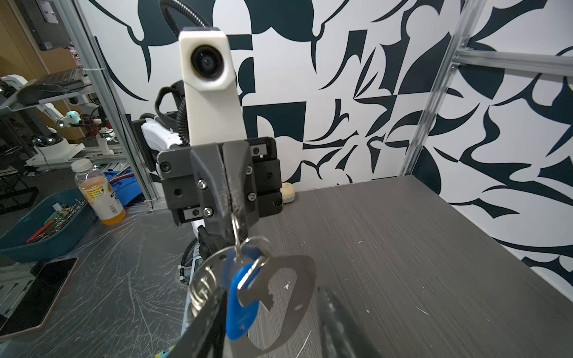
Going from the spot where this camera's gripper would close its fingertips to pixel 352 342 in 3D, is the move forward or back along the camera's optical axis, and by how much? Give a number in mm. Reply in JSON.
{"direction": "back", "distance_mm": 32}

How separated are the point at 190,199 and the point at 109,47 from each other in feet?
1.867

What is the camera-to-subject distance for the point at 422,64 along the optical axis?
65.5cm

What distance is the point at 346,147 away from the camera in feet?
2.550

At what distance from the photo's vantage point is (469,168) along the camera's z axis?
0.643m

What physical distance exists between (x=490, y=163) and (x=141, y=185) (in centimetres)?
108.1

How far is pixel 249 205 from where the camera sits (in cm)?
17.0

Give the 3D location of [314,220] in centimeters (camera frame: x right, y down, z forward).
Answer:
(13.0, 11.8, 63.7)

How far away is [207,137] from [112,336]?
47.9 cm

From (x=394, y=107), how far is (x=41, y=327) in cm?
110.0

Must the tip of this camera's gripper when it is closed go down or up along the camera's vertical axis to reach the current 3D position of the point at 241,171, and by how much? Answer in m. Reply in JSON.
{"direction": "up", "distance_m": 0.056}

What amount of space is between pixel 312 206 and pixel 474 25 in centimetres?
69.4

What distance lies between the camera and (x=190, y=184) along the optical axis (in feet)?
0.518

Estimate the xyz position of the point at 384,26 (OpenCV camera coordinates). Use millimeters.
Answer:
(320, -416, 576)

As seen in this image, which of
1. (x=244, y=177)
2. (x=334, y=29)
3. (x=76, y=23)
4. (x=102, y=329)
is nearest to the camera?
(x=244, y=177)

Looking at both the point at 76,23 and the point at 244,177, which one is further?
the point at 76,23

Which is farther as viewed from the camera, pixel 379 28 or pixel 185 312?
pixel 379 28

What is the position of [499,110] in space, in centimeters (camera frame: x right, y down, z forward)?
(63.0, -18.5, 55.6)

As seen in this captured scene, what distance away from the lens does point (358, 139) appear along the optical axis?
76.6 centimetres

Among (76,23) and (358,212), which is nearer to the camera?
(76,23)

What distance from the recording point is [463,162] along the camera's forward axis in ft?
2.168

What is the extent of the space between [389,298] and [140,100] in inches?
31.21

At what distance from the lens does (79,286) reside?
18.81 inches

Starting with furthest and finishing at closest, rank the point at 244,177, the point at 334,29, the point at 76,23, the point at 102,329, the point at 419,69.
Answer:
the point at 419,69, the point at 334,29, the point at 76,23, the point at 102,329, the point at 244,177

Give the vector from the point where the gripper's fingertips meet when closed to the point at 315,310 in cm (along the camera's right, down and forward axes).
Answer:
(9.2, 21.2, 33.9)

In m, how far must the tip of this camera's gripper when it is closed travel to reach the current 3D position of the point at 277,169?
0.117

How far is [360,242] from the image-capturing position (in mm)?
569
